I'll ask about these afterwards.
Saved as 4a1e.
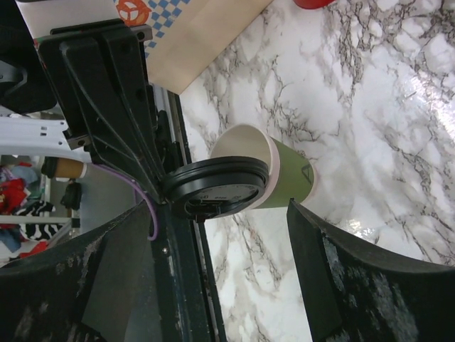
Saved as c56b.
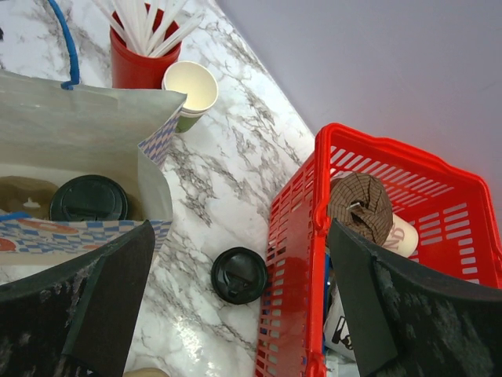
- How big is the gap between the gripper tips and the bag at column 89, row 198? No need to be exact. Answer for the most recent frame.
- It's 30 centimeters.
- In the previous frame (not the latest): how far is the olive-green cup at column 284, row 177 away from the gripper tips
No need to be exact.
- About 13 centimeters from the olive-green cup at column 284, row 177.
